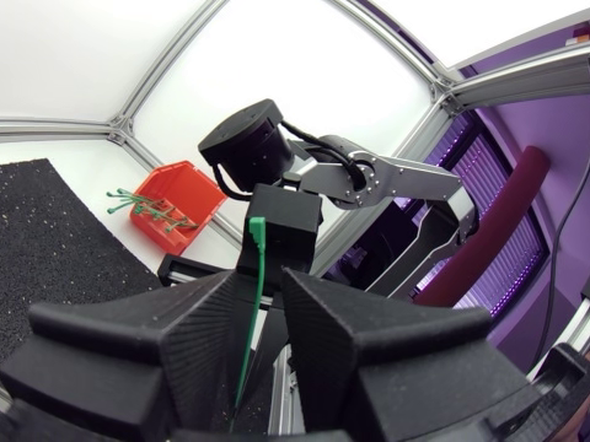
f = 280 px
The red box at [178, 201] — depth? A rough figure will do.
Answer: 66 cm.
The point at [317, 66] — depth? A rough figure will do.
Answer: 70 cm.
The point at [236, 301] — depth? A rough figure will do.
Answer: 17 cm.
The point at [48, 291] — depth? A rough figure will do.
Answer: 23 cm.
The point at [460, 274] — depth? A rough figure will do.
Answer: 196 cm.
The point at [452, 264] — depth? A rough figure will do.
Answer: 204 cm.
